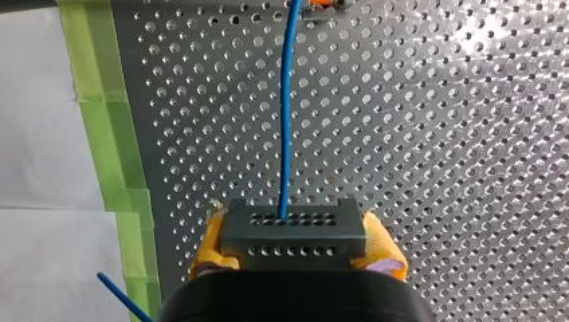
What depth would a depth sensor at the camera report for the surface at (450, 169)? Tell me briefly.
408 mm.

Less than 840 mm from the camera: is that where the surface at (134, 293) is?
Yes.

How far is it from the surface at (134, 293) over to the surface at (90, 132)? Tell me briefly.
Close to 193 mm.

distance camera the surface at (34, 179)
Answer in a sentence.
It's about 437 mm away.

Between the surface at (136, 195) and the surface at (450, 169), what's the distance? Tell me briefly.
Somewhere around 328 mm.

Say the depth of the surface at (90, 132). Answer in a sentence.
I'd estimate 415 mm.

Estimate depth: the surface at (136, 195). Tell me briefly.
Close to 434 mm.

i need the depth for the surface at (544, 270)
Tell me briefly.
438 mm, roughly.

